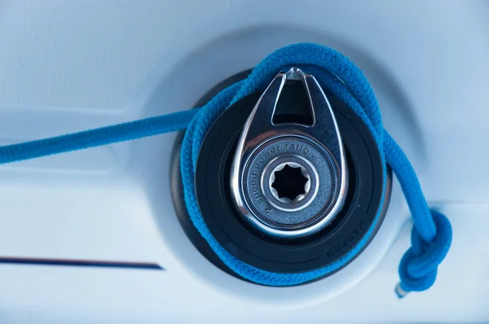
The rope knot at pixel (424, 257) is how far from the camera (inches)? Round it.
Answer:
22
Estimate the camera's range to the circular metal base at pixel (267, 245). Give it in inches. Round it.
Answer:
19
What's the depth of pixel (162, 146) in this frame (inches)? Round it.
Answer:
23
Depth reading at the stainless steel fitting at pixel (289, 165) (inches)? Round it.
Answer:
18
Pixel (76, 250) is how far from the camera (inches)? Round it.
Answer:
24
In this picture, how far from the camera is pixel (33, 236) (inches)? Round it.
Answer:
24
Estimate the distance from the camera to pixel (70, 5). Give it in inches. Round it.
Answer:
23
Distance, the rope knot at pixel (424, 257) to the circular metal base at pixel (267, 245) (inches)? Round it.
Answer:
6
